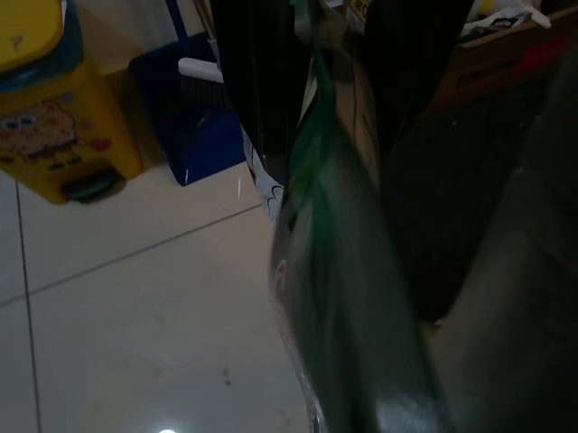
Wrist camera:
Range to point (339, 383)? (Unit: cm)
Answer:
Roughly 6.1 cm.
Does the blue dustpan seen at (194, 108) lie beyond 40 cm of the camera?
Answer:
Yes.
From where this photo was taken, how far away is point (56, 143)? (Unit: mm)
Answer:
Close to 572 mm.
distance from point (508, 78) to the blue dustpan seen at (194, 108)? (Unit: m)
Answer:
My estimate is 0.706 m.
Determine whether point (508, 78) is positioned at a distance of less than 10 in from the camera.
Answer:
No.
